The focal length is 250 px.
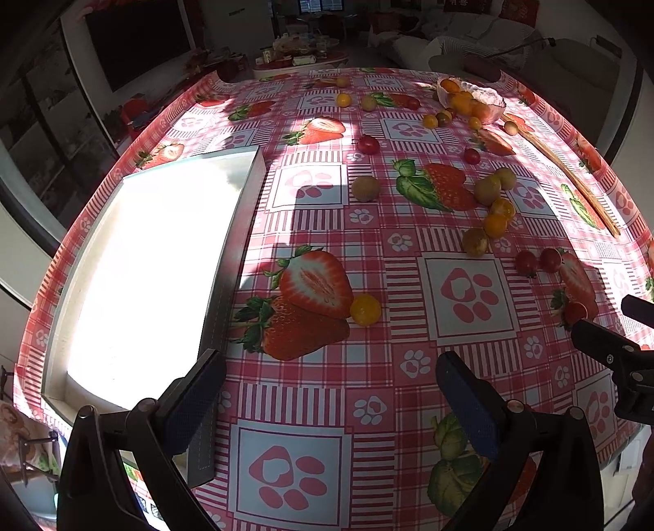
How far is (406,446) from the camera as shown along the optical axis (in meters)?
0.119

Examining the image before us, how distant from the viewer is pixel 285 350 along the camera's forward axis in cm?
15.5

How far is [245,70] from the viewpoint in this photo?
2.674 meters

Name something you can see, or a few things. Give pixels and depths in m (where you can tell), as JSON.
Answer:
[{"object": "white tray", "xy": [52, 368]}, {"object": "yellow fruit", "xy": [365, 309], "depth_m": 0.150}]

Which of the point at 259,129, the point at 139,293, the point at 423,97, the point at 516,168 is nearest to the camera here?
the point at 139,293

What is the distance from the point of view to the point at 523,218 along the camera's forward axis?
0.196 m

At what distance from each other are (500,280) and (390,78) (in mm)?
514

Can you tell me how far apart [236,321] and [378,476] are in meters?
0.138

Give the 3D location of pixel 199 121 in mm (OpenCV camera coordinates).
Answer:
(-250, -303, 368)

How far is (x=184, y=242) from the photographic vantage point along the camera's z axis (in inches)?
8.02

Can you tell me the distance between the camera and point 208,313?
134 mm

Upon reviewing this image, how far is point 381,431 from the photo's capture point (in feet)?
0.410

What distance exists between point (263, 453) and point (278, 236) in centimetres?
16.0

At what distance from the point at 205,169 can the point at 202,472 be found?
281 mm

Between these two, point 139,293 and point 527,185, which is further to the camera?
point 527,185

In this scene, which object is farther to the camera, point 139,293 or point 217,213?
point 217,213

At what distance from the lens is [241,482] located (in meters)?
0.111

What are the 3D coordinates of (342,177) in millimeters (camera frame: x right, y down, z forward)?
(13, -101, 235)
